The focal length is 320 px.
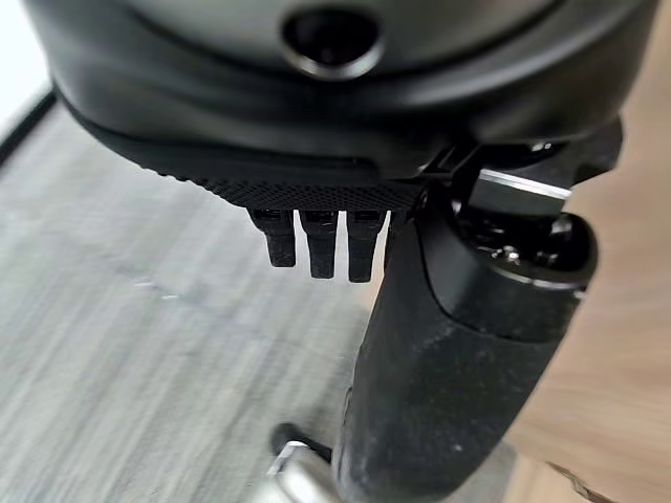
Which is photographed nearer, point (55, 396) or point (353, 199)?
point (353, 199)

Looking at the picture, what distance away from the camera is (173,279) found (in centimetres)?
58.2

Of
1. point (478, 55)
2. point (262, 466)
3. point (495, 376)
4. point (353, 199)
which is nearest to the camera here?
point (478, 55)

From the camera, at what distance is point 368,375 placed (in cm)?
8.2

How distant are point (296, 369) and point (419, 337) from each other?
0.531 m

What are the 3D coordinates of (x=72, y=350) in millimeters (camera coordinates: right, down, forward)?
(-477, 150, 545)

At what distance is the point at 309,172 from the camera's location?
60mm

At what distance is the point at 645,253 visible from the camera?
12.5 centimetres

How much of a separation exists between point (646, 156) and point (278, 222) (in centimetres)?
13.4

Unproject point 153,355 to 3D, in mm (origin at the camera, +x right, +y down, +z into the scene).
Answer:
(-341, 160, 552)

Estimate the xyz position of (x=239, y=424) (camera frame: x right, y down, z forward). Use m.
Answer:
(-0.186, 0.270, 0.532)

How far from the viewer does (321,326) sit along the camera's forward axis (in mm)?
575

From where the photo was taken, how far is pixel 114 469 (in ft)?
1.663

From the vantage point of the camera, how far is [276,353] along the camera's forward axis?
56.0 cm

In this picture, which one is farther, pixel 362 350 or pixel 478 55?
pixel 362 350

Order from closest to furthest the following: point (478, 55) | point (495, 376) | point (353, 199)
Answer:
point (478, 55), point (495, 376), point (353, 199)

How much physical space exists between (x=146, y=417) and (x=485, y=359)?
638 mm

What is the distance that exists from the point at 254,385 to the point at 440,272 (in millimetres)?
560

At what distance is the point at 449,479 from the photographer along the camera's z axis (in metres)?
0.079

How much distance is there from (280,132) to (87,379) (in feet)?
2.249

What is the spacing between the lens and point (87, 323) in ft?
1.824

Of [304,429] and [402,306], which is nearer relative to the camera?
[402,306]
